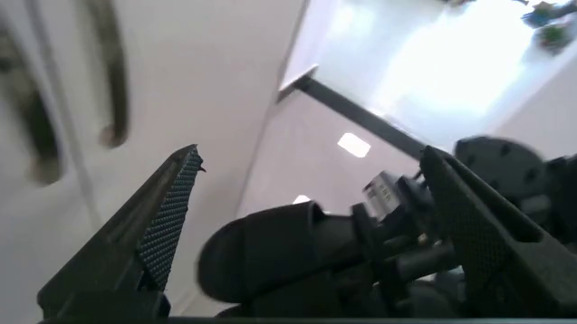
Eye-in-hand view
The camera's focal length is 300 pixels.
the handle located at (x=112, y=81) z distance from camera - 17 centimeters
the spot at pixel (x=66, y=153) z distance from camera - 17 centimeters
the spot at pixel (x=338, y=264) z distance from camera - 29 centimeters
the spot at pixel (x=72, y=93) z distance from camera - 15 centimeters
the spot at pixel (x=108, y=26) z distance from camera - 15 centimeters
